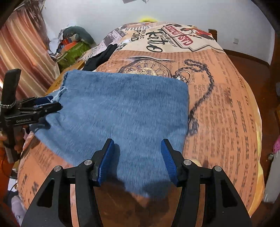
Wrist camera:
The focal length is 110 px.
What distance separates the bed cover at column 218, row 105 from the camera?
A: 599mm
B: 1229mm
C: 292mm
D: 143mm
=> D
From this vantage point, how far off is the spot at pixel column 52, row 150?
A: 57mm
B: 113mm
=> B
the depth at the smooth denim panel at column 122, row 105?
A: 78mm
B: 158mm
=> B
